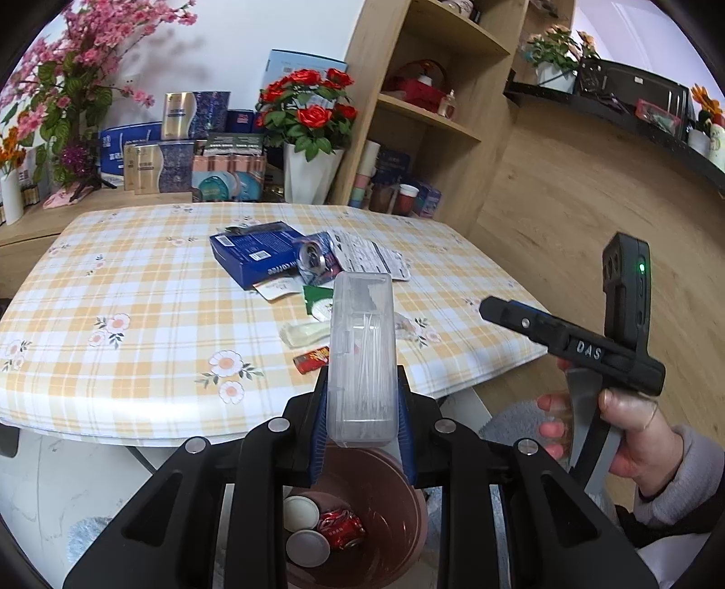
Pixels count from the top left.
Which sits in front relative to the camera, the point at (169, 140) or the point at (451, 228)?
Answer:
The point at (169, 140).
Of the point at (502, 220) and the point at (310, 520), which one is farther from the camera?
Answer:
The point at (502, 220).
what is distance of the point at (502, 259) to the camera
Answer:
89.4 cm.
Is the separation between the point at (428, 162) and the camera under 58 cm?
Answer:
Nope.
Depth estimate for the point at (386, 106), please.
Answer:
75.2 cm.
